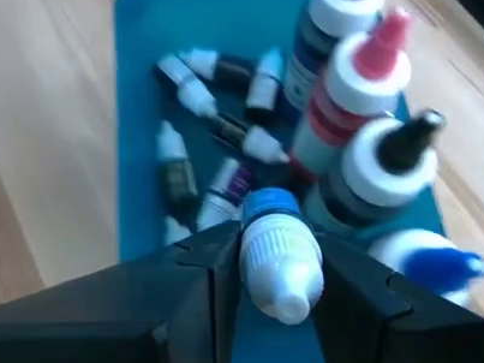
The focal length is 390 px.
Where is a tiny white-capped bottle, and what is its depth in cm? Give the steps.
Position in the image: (174, 73)
Endpoints: (160, 59), (213, 115)
Apparent span = √((213 − 160)² + (115 − 59)²) = 77 px
Physical span ≈ 4.7 cm
Distance from the camera = focal length × physical span ÷ apparent span = 390 × 4.7 ÷ 77 = 23.8 cm
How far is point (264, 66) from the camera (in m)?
0.227
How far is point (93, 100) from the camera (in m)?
0.240
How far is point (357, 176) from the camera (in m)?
0.130
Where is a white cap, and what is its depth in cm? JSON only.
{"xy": [172, 148], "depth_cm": 21.0}
